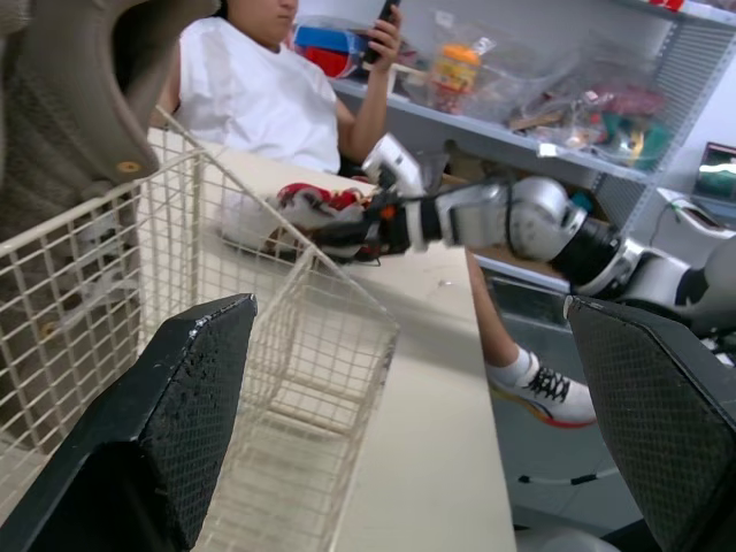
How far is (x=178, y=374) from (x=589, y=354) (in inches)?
3.06

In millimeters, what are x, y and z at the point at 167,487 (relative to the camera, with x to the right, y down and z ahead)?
(-28, 29, 62)

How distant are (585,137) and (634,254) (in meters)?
1.263

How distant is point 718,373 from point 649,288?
1.279 ft

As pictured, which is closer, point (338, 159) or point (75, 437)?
point (75, 437)

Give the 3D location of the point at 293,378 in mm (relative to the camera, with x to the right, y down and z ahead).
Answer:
(-63, 87, 380)

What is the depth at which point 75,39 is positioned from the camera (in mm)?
157

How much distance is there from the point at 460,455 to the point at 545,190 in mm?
247

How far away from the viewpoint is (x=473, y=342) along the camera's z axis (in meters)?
0.481

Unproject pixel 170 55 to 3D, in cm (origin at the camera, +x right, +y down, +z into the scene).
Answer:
(-9.1, -10.1, 20.6)

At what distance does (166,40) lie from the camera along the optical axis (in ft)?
0.650

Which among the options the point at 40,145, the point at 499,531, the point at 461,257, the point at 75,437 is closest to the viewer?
the point at 75,437

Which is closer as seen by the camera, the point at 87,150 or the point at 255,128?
the point at 87,150

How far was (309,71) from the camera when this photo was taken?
113.0cm

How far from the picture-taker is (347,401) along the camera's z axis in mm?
375

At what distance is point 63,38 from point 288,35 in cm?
103.7

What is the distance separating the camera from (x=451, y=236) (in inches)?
18.07

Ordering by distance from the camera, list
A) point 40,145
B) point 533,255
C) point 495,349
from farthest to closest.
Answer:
point 495,349, point 533,255, point 40,145

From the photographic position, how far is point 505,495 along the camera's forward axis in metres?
0.338

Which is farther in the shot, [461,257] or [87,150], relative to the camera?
[461,257]

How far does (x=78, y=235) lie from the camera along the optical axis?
192 millimetres

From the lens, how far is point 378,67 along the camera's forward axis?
1.069 meters
